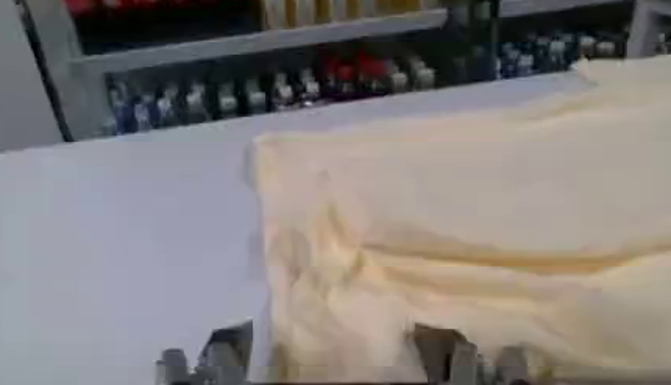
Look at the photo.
depth from camera for the shirt at (521,212) 12.9 inches
Is it the point at (476,245) or the point at (412,144) that's farther from the camera? the point at (412,144)
From where the camera is, is the point at (412,142) the more distant one compared to the point at (311,38)? (yes/no) no
Guess how far the point at (375,286) is from the lens. 10.8 inches
I want to know how far the point at (345,25) is from the camera. 48.0 inches
